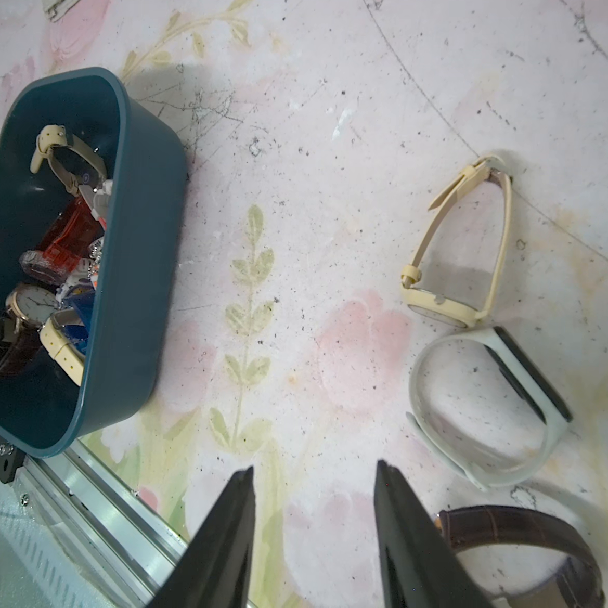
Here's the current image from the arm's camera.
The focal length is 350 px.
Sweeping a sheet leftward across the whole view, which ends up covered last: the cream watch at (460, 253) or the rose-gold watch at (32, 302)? the rose-gold watch
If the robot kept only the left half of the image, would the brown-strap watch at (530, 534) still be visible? no
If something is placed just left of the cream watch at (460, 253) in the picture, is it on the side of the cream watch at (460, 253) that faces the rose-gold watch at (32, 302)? yes
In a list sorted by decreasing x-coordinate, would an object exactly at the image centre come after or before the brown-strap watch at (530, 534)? after
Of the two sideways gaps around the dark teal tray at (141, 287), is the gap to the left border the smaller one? yes
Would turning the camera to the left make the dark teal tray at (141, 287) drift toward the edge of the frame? no
